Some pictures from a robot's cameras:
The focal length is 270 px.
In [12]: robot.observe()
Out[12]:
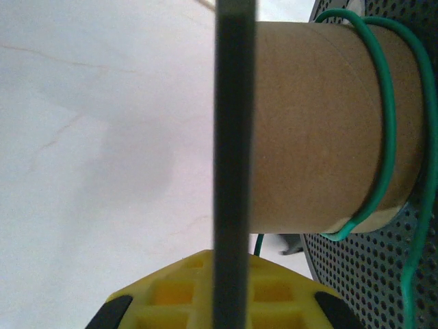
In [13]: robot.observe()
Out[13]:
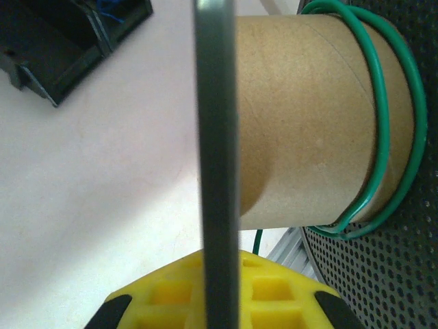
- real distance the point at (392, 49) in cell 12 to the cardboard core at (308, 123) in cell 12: 1.5 inches
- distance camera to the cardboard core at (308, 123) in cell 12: 3.0 inches
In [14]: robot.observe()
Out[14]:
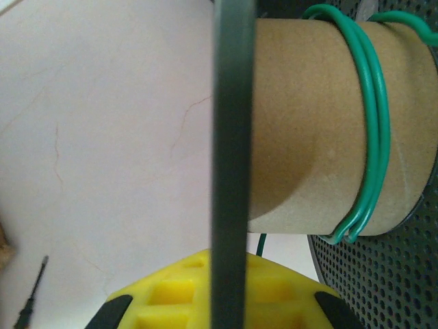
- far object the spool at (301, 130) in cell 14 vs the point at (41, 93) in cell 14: The point at (41, 93) in cell 14
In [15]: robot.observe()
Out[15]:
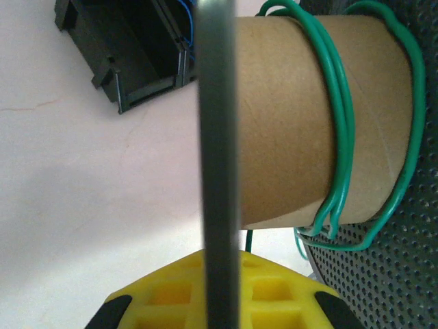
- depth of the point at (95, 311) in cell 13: 13.3 inches
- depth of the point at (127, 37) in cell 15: 17.1 inches
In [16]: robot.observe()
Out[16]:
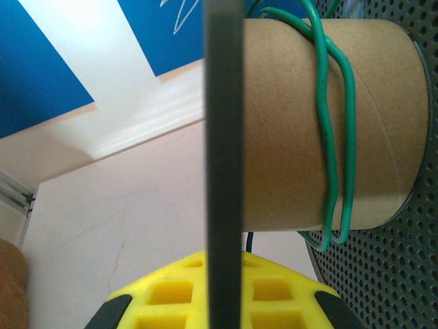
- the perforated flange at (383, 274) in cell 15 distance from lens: 4.1 inches
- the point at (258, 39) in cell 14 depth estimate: 3.4 inches
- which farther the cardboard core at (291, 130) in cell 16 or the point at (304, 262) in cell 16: The point at (304, 262) in cell 16
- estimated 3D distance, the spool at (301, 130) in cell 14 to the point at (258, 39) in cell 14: 1.2 inches
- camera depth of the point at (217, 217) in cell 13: 1.6 inches
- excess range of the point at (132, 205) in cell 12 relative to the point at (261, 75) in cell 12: 10.8 inches
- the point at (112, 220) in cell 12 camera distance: 13.4 inches
